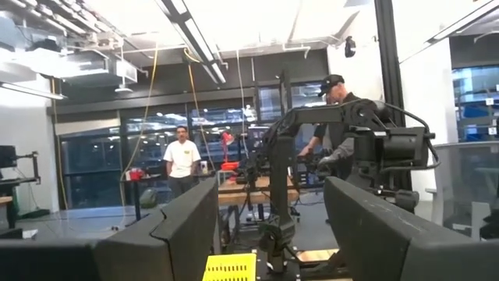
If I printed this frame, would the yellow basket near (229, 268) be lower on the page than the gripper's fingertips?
yes
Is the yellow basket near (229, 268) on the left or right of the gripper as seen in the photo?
left
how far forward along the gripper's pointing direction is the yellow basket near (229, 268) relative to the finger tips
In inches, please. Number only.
9.4
